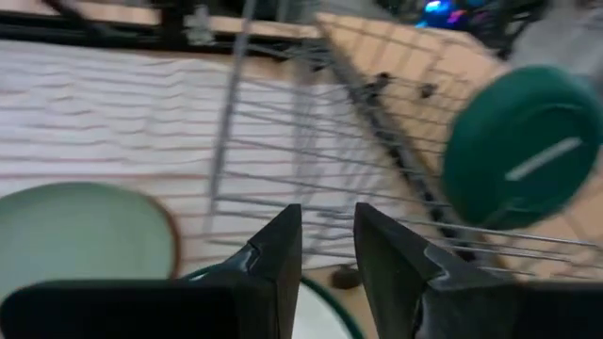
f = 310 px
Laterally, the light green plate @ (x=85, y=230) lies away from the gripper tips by 10 inches to the left.
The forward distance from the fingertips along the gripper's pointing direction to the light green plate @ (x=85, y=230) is 8 inches.
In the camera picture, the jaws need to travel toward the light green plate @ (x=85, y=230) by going down.
